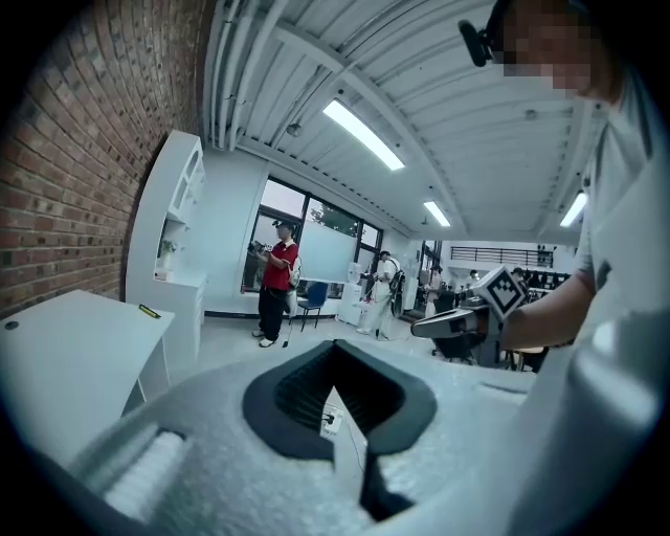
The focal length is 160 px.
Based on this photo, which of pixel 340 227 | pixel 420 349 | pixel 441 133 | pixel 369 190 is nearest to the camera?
pixel 441 133

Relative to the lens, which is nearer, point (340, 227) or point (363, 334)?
point (363, 334)

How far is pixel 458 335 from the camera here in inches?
7.66

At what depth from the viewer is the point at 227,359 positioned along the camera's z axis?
126.0 centimetres

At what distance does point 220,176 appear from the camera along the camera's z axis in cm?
188.1

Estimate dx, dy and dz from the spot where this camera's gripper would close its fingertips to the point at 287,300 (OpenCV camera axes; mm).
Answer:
(-601, 389, 1792)

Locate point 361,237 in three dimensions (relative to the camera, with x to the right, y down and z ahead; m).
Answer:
(0.715, -0.764, 4.119)

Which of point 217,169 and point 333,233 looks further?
point 333,233

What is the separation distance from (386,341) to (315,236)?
8.278 feet

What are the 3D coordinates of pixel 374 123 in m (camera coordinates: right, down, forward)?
(0.481, -1.745, 1.505)

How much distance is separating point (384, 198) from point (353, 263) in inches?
64.76

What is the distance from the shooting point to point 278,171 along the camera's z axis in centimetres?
249.7

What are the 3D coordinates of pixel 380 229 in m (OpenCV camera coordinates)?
(1.385, -1.092, 4.611)

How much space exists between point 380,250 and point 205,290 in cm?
433.4

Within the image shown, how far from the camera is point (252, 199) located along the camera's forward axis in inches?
89.14

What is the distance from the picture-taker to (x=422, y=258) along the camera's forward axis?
4.54m

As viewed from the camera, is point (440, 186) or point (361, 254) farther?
point (361, 254)

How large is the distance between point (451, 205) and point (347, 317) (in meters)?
3.10

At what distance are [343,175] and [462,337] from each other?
321.3 cm

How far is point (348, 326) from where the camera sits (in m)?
3.17

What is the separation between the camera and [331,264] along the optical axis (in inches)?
142.99

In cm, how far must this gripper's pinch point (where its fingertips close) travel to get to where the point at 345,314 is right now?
342.4

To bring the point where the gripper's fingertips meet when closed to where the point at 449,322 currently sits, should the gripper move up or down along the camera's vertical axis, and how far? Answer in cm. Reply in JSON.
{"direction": "down", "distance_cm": 3.4}

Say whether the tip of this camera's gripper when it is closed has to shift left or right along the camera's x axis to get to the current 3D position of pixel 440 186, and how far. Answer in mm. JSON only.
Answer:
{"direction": "right", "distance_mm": 1649}

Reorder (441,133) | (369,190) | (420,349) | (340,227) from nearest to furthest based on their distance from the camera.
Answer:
(441,133), (420,349), (369,190), (340,227)

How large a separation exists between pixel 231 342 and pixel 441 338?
2105 mm

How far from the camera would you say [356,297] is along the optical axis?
3.40 metres
